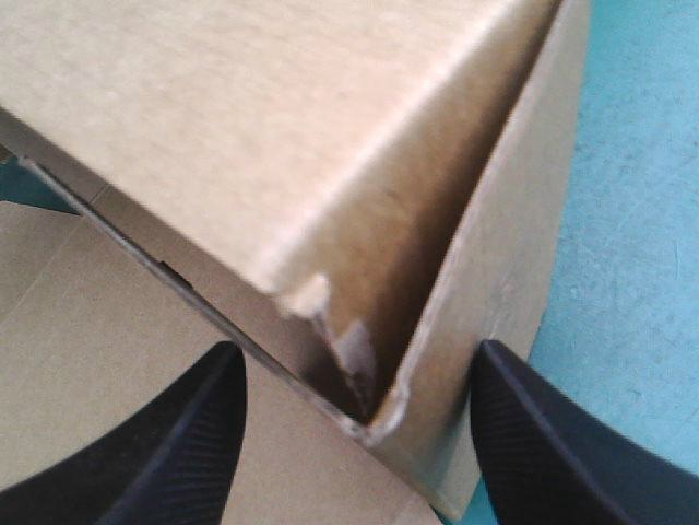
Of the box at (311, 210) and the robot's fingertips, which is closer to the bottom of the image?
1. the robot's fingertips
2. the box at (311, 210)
1
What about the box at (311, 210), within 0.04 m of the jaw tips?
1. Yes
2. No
2
